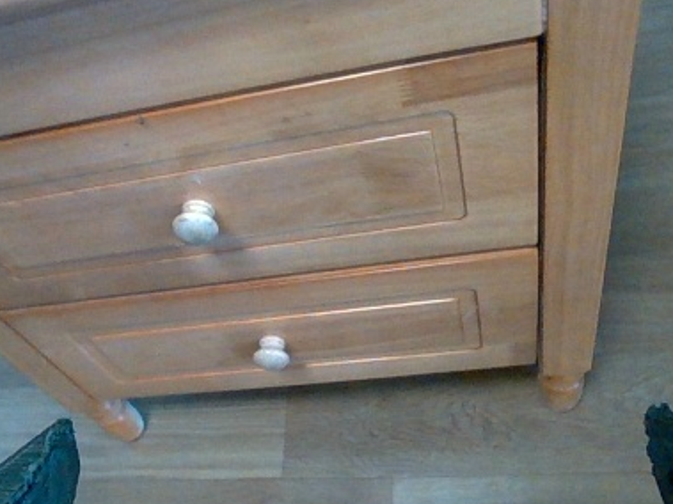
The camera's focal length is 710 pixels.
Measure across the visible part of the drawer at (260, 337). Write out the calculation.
True size ≈ 37.0 cm
Edges: (54, 362), (535, 305)
Size in pixels = √((535 - 54)² + (362 - 305)²) = 484 px
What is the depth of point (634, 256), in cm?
67.5
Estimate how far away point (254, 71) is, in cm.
31.8
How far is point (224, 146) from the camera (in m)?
0.358
